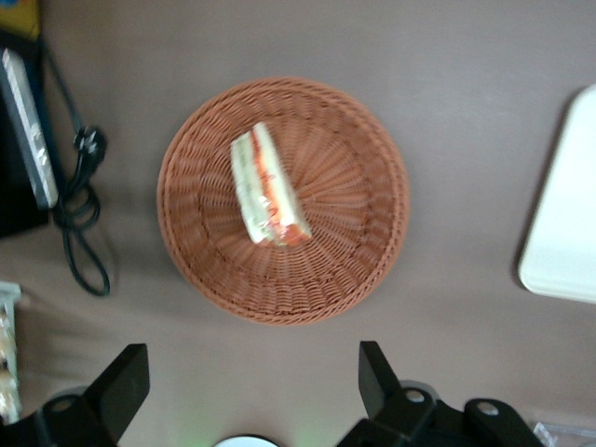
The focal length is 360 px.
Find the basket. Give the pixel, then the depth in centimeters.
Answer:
[353,186], 45.3 centimeters

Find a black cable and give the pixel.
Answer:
[80,214]

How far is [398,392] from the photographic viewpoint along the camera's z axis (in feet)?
0.36

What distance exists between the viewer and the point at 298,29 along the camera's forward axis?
0.42 meters

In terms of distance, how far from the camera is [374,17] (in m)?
0.42

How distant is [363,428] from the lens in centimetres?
8.4

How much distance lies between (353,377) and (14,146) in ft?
1.71

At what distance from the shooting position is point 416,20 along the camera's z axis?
16.34 inches

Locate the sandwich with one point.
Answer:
(265, 186)

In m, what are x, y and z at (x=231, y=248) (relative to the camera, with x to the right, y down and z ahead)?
(-0.092, 0.026, 0.479)

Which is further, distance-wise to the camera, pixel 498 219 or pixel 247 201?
pixel 498 219

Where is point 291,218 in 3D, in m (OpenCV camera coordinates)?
(-0.009, -0.010, 0.351)

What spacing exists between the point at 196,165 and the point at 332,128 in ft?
0.56

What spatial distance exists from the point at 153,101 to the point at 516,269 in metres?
0.52

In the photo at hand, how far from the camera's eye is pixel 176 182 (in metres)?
0.43

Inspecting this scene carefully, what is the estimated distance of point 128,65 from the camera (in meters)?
0.44

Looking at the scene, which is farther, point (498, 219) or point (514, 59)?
point (498, 219)

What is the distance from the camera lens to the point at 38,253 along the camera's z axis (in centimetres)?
50.6

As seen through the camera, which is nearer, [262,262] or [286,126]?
[286,126]

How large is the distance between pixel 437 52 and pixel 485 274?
0.29 m
